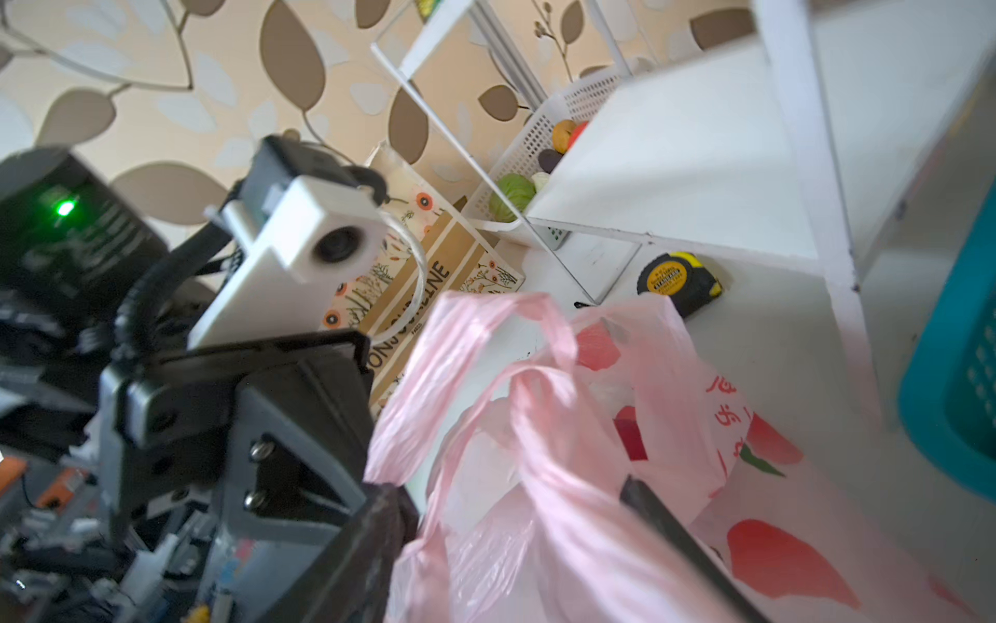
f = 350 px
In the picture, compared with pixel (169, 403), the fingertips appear lower.
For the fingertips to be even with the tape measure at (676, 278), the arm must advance 0.274 m.
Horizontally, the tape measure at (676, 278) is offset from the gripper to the right.
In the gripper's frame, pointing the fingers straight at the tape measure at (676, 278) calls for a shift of 0.177 m to the right and 0.056 m down.
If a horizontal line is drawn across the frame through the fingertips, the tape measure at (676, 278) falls above it.
